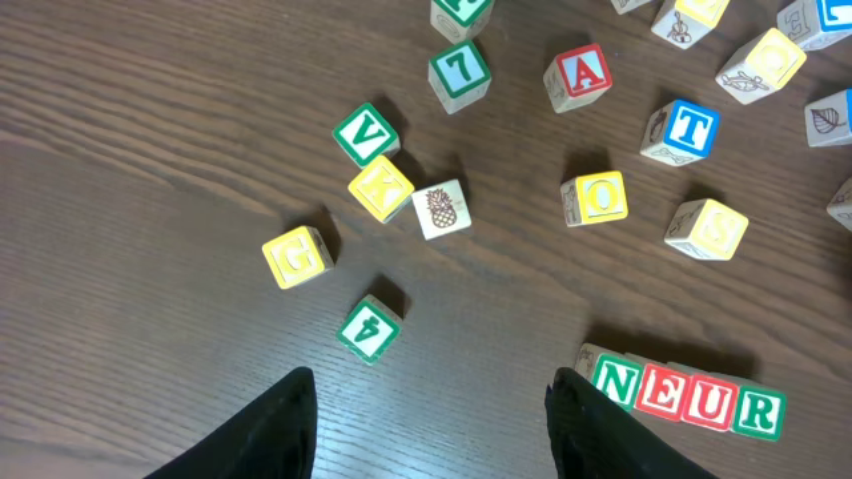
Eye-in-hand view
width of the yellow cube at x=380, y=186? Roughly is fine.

33 millimeters

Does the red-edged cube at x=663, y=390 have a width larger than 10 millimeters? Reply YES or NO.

YES

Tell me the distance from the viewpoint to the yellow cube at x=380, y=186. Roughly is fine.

264 millimeters

